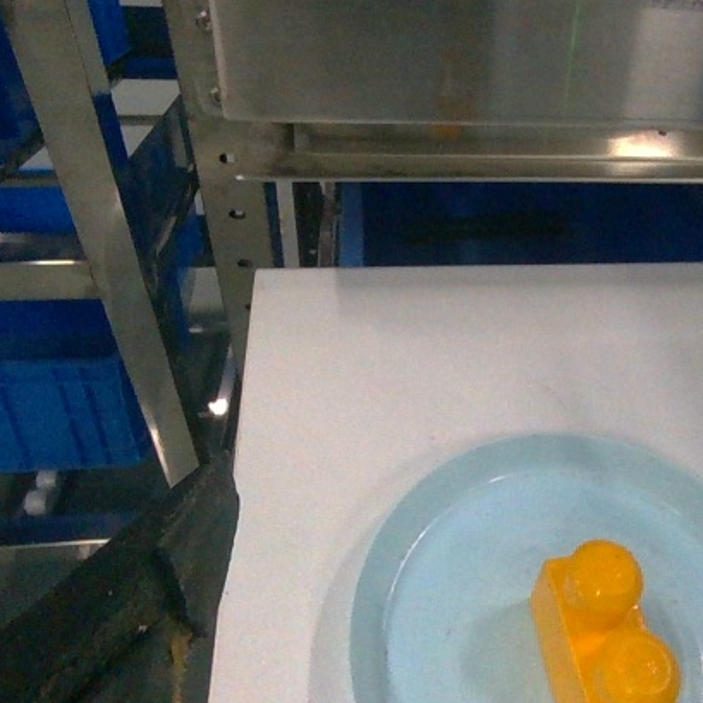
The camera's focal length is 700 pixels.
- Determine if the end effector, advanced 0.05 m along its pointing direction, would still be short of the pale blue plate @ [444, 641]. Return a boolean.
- True
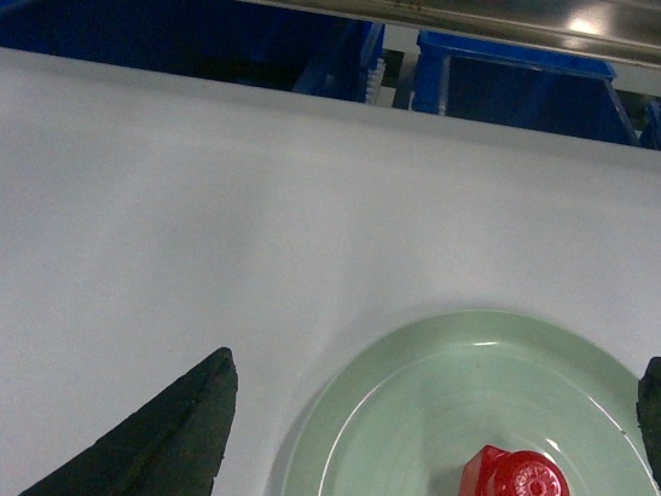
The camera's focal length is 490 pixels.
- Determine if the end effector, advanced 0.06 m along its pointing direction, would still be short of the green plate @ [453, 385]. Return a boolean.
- True
